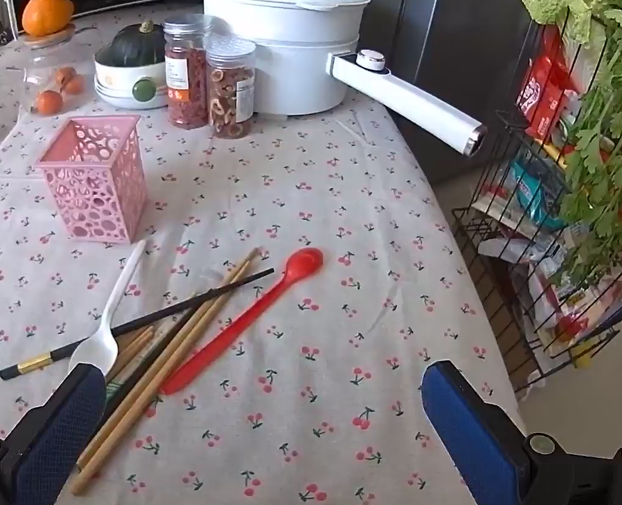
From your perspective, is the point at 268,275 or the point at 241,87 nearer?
the point at 268,275

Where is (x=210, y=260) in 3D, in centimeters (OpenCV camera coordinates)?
(-9.0, 0.7, 32.9)

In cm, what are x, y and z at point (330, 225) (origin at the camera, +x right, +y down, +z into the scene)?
(2.0, -2.7, 38.1)

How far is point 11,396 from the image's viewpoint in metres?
0.206

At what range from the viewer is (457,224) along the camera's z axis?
22.97 inches

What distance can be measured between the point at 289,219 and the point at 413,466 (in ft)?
0.838

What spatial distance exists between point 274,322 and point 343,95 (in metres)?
0.374

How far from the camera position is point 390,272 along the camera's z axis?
1.146 ft

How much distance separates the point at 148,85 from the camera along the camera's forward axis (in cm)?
40.5

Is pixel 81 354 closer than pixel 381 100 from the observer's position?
Yes

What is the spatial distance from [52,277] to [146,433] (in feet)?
0.570

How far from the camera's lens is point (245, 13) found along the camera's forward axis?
375 millimetres

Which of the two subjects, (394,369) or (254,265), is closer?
(394,369)

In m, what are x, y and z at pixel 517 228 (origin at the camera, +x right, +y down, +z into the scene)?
(0.277, -0.033, 0.450)

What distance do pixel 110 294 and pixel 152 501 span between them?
0.570 feet

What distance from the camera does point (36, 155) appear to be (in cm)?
38.6

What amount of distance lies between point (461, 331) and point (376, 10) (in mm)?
600

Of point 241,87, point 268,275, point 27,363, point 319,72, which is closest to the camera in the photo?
point 27,363

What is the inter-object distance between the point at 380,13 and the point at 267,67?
0.338 m

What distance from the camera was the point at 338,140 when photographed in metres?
0.487

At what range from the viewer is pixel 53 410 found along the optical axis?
70mm

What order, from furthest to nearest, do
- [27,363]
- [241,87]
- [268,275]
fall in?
[241,87]
[268,275]
[27,363]

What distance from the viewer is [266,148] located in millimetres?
453
